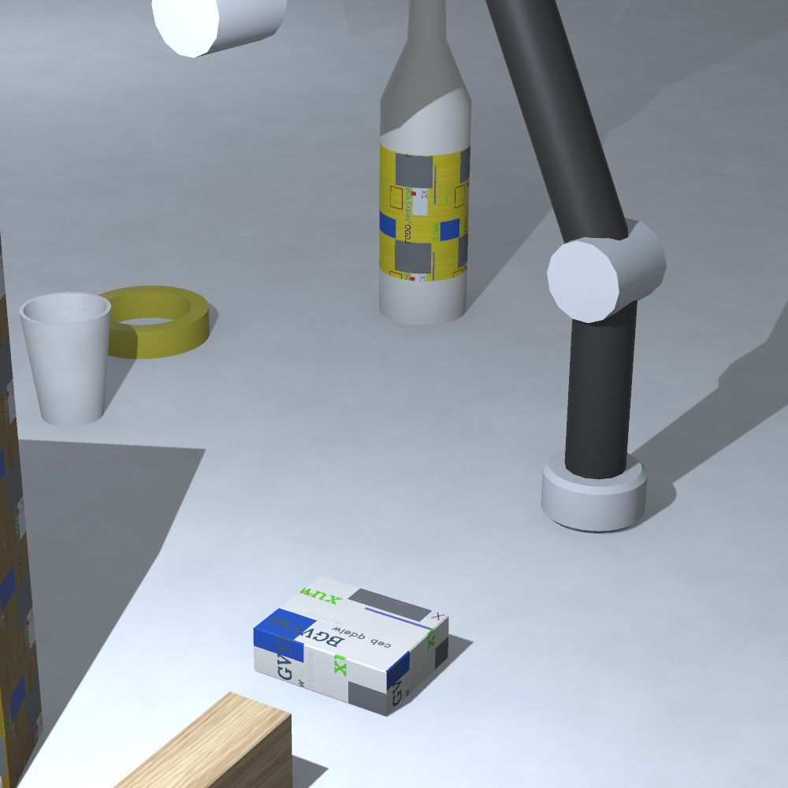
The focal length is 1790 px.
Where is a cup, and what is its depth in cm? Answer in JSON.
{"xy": [68, 354], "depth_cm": 130.9}
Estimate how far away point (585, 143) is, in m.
1.122
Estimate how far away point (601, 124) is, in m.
2.111
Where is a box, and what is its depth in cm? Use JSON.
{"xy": [351, 644], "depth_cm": 101.2}
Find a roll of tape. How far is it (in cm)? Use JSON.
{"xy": [160, 335], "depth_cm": 145.4}
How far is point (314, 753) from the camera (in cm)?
96.7
